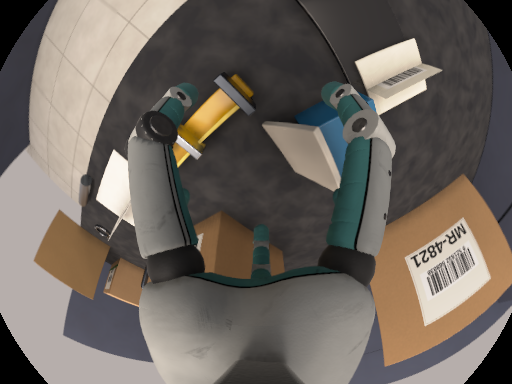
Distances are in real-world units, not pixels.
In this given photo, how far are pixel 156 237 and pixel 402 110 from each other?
34.1cm

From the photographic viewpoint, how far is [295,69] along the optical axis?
16.7 cm

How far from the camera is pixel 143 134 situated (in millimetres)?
48

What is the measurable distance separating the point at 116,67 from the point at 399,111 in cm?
129.1

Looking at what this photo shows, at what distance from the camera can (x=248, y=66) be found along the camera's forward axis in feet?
0.543

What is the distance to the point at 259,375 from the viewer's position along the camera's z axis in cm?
1.4

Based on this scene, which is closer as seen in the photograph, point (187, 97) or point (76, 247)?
point (187, 97)

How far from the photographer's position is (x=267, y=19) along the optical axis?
0.122m

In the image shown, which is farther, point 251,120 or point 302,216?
point 302,216

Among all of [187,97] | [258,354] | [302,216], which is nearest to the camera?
[258,354]

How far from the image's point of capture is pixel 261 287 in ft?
0.130

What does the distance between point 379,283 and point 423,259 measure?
0.494ft

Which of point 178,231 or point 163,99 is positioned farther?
point 163,99

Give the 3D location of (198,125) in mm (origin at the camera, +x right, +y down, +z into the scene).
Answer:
(-75, -87, 203)

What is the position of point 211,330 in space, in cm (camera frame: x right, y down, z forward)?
(-1.0, 3.1, 2.9)

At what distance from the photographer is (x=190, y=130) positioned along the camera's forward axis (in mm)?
207

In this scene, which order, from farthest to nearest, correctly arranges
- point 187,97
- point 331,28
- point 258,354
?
1. point 331,28
2. point 187,97
3. point 258,354

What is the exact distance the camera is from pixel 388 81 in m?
0.145

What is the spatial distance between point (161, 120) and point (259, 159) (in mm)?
213

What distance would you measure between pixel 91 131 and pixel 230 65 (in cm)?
145.5

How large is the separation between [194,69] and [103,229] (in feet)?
1.931

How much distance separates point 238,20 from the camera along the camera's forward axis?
12.2cm

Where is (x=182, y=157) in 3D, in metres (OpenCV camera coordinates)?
(-0.105, -0.050, 0.226)
